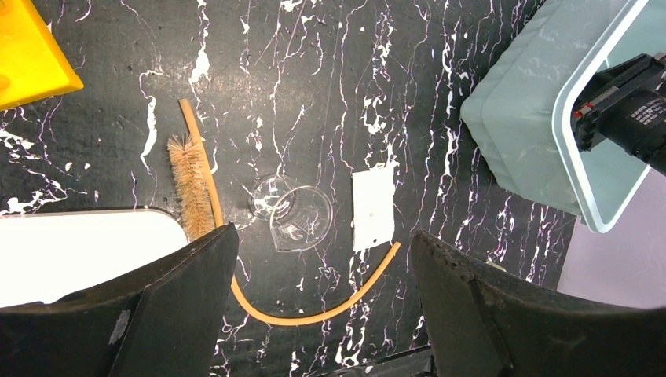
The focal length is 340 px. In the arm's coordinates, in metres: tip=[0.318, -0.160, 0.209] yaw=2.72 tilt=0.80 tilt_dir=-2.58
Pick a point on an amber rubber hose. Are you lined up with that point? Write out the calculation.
Amber rubber hose: pixel (278, 321)
Where the gripper would land if it went straight down: (219, 167)
Offset right in the image ≈ 0.051 m
Offset up in the image ≈ -0.175 m
Image right, in the arm's axes = (cos(yaw), sin(yaw)) = (cos(2.72), sin(2.72)) = (-0.912, 0.409)
Image up, in the arm's axes = (-sin(yaw), cos(yaw)) = (-0.409, -0.912)
Move = offset right × image right + offset up × image up = 0.051 × (-0.912, 0.409) + (-0.175) × (-0.409, -0.912) = (0.025, 0.180) m
Target = tip + move = (0.318, -0.160) + (0.025, 0.180) = (0.343, 0.020) m
Length of the move = √(0.025² + 0.180²) = 0.182 m
Lined up (within 0.02 m)? 0.182 ≥ 0.02, so no
